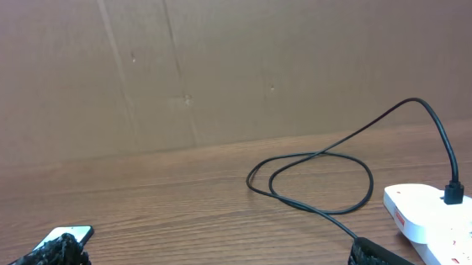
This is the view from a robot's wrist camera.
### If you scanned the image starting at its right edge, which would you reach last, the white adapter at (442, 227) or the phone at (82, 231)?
the phone

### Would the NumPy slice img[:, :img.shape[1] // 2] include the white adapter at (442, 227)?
no

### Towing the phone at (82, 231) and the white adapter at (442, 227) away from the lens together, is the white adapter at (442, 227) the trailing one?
yes

